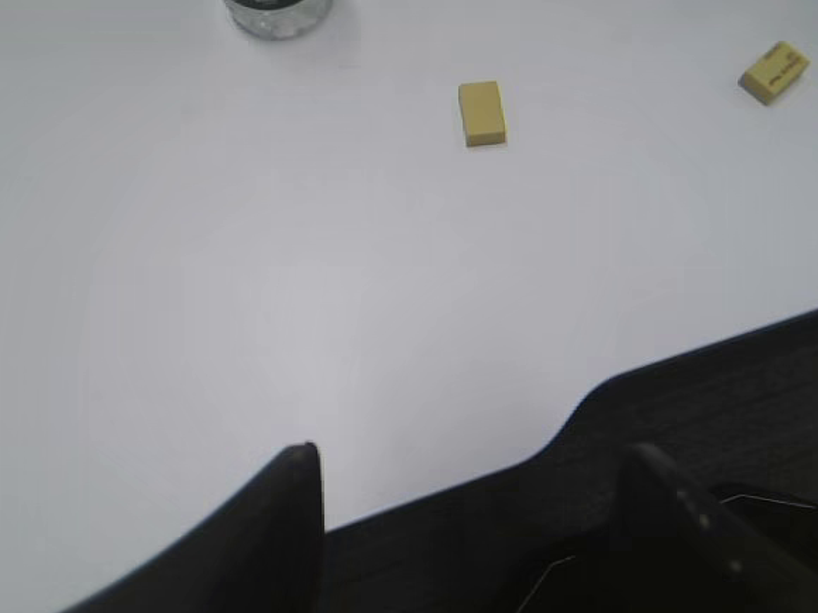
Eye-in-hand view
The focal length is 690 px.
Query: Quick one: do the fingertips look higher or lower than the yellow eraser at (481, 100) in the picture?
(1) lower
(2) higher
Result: 1
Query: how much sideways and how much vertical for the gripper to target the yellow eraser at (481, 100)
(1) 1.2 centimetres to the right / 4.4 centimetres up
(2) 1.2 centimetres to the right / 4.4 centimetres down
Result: 1
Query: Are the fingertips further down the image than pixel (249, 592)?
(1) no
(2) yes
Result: 1
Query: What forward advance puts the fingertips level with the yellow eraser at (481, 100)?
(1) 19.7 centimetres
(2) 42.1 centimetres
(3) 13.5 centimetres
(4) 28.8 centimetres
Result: 4
